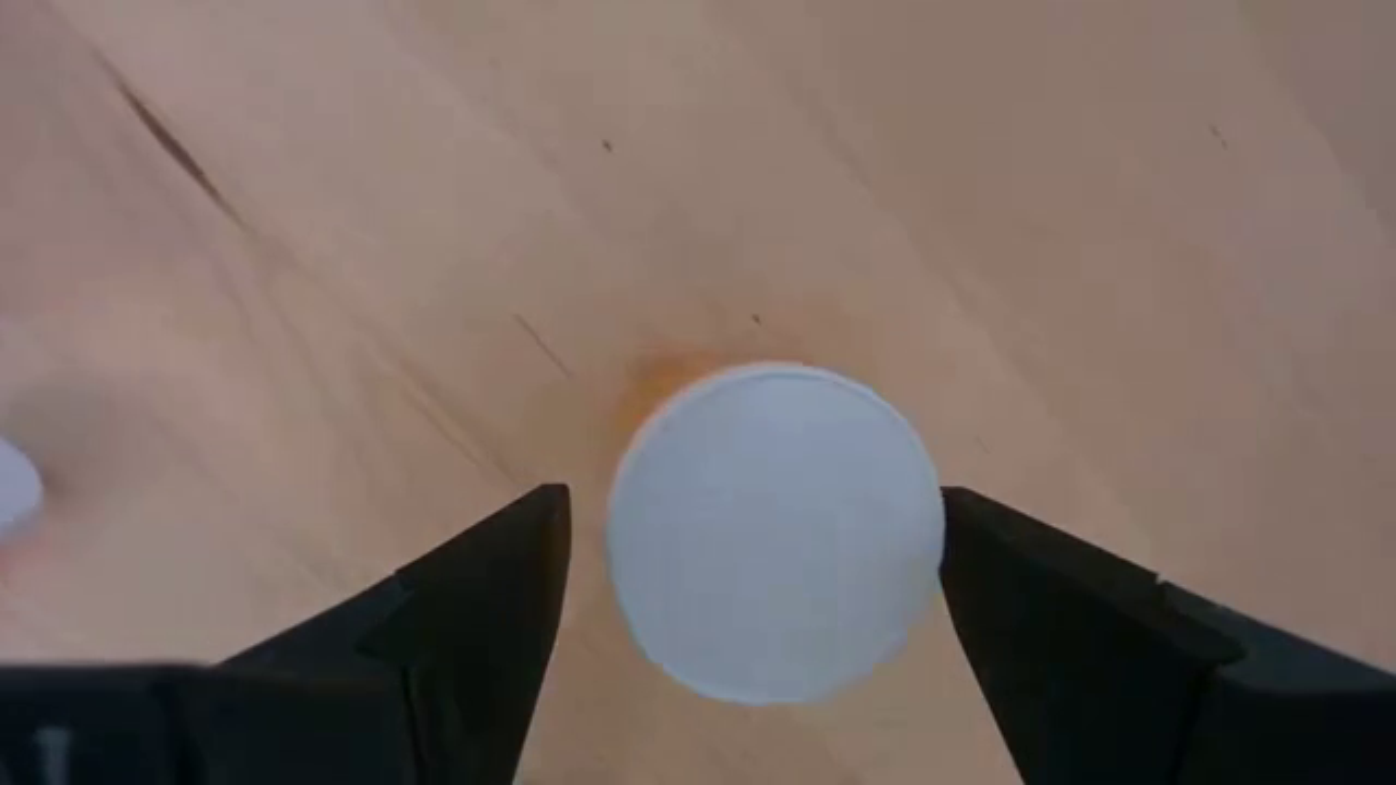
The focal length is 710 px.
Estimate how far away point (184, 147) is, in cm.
13.4
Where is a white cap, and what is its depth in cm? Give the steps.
Position in the image: (777, 522)
Endpoints: (607, 533), (943, 533)
Span in the image = 943 - 607 = 336 px
Actual span ≈ 4.4 cm
Distance from the camera = focal length · actual span / span in the image = 710 · 4.4 / 336 = 9.3 cm
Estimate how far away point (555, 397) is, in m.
0.150
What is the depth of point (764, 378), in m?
0.089
